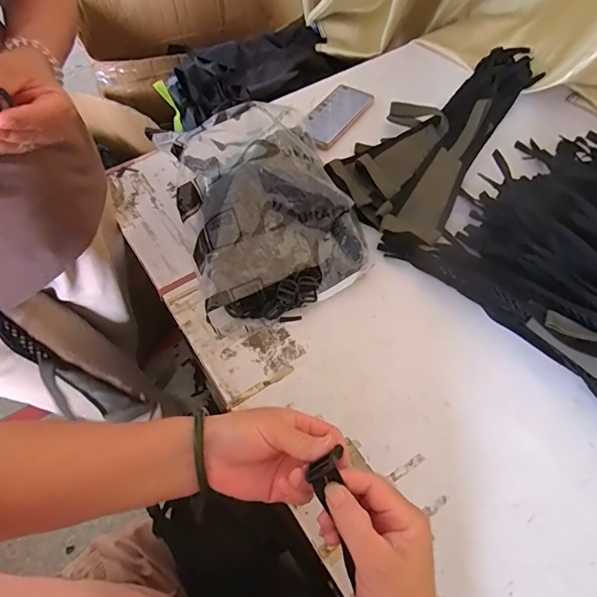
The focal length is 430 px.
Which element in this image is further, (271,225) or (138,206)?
(138,206)

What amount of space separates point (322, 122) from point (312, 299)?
0.363 metres

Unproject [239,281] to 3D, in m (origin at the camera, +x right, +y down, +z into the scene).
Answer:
(-0.070, -0.021, 0.517)

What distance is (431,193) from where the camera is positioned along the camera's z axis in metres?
0.611

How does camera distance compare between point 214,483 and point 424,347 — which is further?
point 424,347

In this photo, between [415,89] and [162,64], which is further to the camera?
[162,64]

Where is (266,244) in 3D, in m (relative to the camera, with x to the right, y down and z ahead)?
(-0.041, -0.068, 0.544)

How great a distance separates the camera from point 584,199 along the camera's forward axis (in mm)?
512

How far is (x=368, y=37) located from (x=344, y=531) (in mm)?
1203

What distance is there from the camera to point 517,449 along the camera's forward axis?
1.533 ft

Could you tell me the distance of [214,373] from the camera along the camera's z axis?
1.709ft

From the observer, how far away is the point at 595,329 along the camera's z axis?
48.3cm

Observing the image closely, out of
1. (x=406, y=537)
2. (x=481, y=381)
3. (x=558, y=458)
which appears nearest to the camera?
(x=406, y=537)

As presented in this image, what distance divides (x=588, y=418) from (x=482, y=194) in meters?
0.335

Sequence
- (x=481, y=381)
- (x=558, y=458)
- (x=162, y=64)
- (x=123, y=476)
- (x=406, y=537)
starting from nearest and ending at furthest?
(x=406, y=537), (x=123, y=476), (x=558, y=458), (x=481, y=381), (x=162, y=64)

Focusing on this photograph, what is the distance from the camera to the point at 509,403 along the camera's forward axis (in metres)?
0.500

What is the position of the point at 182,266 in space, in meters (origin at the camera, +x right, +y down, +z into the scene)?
(-0.162, -0.045, 0.602)

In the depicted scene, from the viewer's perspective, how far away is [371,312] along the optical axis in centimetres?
56.4

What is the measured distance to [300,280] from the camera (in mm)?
560

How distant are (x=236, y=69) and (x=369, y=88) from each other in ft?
1.170

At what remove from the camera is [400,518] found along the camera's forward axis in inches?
12.03

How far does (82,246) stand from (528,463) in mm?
582

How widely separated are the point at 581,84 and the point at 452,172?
34.3cm
